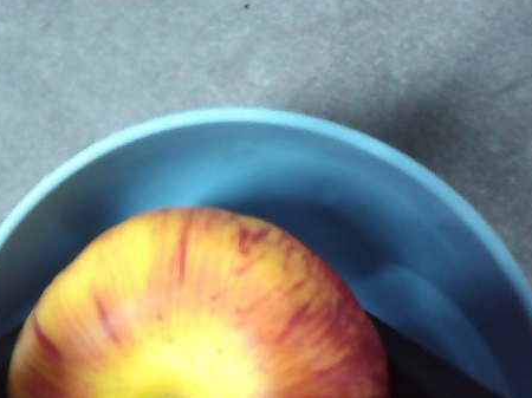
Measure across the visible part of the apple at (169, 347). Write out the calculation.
Physical size ≈ 6.4 cm
Endpoints: (15, 347), (382, 347)
Apparent size = 382 − 15 = 367 px
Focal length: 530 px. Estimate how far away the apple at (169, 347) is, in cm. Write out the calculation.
Depth = focal length × physical size / apparent size = 530 × 6.4 / 367 = 9.2 cm
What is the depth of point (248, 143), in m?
0.115
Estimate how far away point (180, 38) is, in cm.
16.5
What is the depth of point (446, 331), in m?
0.121
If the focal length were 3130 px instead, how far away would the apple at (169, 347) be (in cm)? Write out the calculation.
Depth = focal length × physical size / apparent size = 3130 × 6.4 / 367 = 54.6 cm
